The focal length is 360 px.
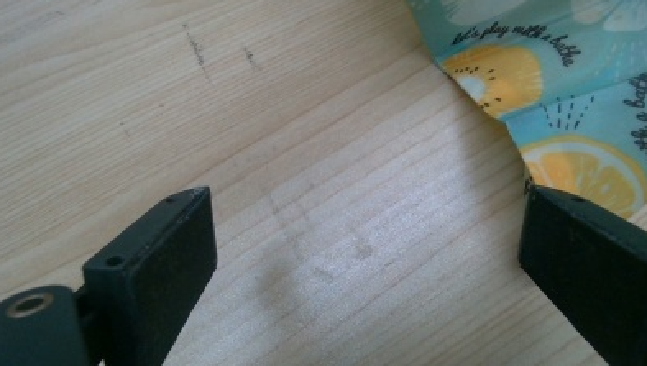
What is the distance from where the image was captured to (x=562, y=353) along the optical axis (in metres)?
0.10

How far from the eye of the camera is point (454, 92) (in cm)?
14.1

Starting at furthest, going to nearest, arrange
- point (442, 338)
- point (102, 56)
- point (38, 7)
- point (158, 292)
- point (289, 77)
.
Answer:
point (38, 7) → point (102, 56) → point (289, 77) → point (442, 338) → point (158, 292)

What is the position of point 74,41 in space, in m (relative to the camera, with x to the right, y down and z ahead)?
(-0.127, -0.072, 0.182)

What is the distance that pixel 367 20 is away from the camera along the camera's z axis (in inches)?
6.33

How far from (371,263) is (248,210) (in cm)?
5.0

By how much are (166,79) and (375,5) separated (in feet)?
0.33

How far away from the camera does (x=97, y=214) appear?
0.471 ft

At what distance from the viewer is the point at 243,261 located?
0.13m

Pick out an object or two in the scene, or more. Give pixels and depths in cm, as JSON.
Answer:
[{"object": "cloth", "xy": [557, 92], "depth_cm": 12.4}]

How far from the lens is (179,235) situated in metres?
0.08

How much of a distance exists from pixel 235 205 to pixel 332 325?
56mm

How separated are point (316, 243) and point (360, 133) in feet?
0.15

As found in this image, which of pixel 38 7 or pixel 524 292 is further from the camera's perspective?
pixel 38 7

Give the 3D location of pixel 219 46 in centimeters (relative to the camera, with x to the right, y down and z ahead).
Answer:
(-4.9, -6.4, 16.7)

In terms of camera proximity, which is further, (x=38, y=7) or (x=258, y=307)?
(x=38, y=7)

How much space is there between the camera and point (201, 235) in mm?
87

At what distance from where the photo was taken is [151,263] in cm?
6.7
